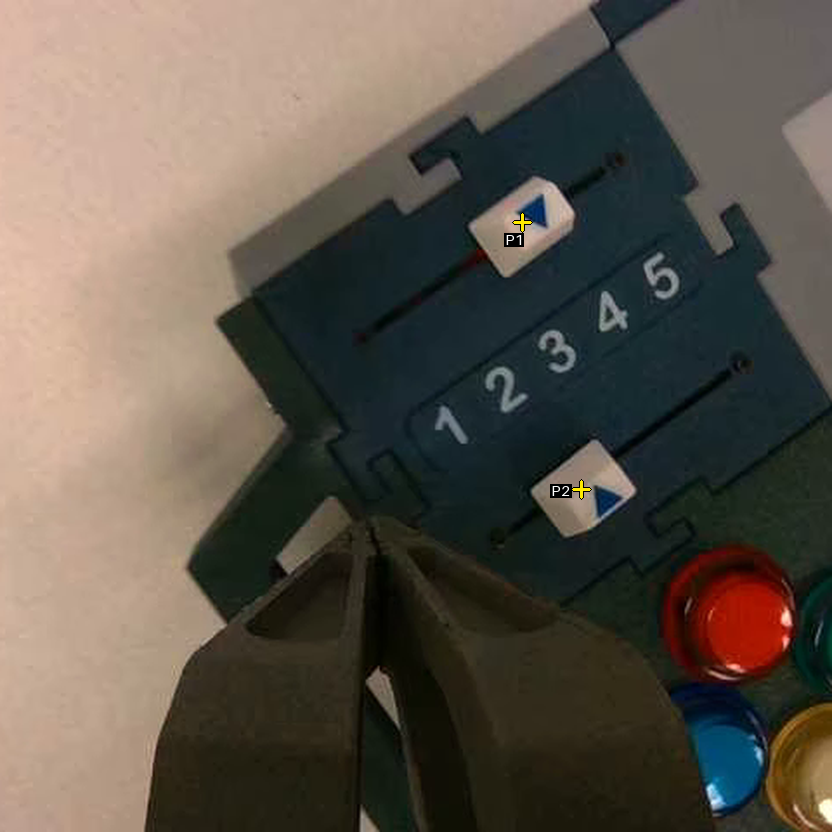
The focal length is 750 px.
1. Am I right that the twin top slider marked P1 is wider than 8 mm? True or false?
true
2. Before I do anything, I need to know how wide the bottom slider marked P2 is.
18 mm
